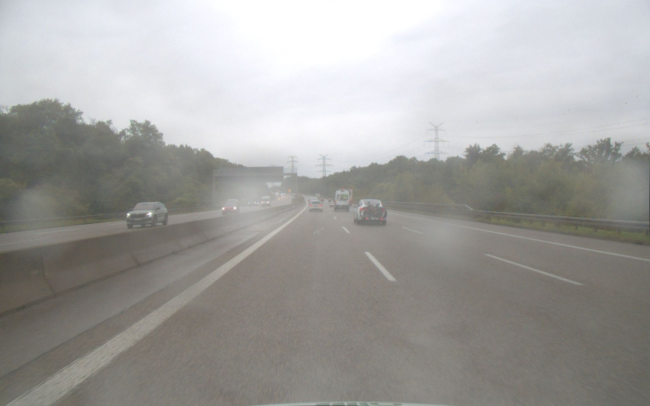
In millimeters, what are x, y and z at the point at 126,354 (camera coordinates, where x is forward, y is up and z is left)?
(5563, -1501, 2076)

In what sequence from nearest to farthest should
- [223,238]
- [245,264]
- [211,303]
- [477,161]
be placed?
1. [211,303]
2. [245,264]
3. [223,238]
4. [477,161]

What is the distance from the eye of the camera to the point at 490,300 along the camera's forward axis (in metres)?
8.54

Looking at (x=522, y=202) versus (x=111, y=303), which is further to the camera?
(x=522, y=202)

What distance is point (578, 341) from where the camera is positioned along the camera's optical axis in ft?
19.8

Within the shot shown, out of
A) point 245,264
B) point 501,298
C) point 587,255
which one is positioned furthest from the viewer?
point 587,255

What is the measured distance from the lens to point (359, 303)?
814 cm

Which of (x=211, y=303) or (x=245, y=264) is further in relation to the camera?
(x=245, y=264)

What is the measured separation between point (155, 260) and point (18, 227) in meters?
32.1

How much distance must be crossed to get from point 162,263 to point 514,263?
28.6 feet

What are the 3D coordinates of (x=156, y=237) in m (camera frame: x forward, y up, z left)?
(14.69, -0.96, 4.66)

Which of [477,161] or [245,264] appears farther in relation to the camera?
[477,161]

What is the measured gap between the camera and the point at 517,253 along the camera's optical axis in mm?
16140

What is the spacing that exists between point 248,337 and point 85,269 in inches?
210

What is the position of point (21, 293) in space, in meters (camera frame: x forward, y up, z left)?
(7.80, -1.27, 4.41)

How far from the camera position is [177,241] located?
658 inches

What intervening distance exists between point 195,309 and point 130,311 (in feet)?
2.86

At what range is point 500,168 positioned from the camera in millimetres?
59185

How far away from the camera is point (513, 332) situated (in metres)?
6.42

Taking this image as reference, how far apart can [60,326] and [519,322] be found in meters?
5.71

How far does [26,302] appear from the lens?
25.4ft

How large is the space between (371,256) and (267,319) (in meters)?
8.34

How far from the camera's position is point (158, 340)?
6.08m
